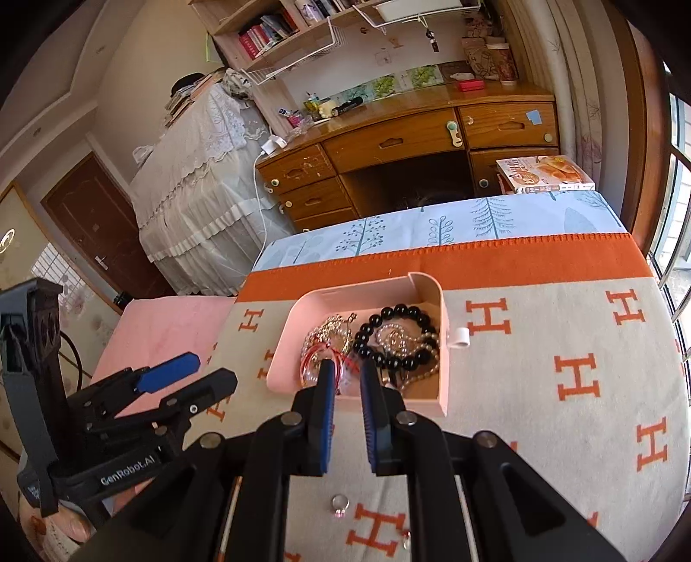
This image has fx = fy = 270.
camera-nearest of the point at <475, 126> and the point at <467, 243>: point at <467, 243>
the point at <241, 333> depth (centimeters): 40.6
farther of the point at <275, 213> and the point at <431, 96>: point at <275, 213>
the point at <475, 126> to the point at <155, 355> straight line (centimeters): 134.9
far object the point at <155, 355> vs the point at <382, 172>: point at <382, 172>
